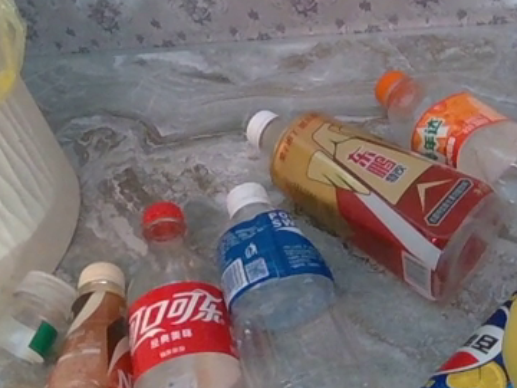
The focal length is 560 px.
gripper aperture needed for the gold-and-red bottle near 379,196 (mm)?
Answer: Approximately 72 mm
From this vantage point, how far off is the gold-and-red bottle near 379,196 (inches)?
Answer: Approximately 13.0 in
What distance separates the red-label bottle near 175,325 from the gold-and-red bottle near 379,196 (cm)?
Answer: Approximately 13.9 cm
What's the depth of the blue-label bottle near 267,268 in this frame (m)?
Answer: Approximately 0.320 m
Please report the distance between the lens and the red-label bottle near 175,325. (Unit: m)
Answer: Approximately 0.311 m
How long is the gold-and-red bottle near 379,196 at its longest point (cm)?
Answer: Approximately 17.9 cm
